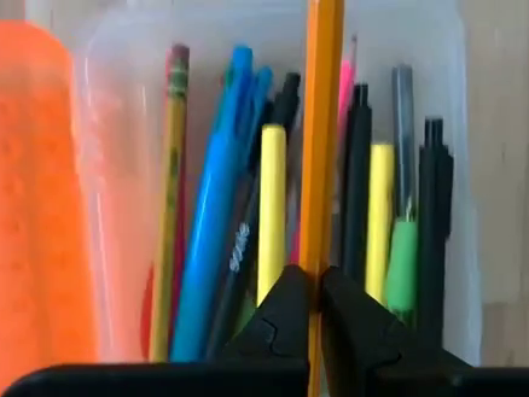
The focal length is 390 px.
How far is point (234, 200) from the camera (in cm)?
15.2
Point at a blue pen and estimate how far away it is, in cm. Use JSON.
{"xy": [210, 229], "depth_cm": 14.8}
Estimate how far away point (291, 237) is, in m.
0.148
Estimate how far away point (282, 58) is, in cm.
15.9
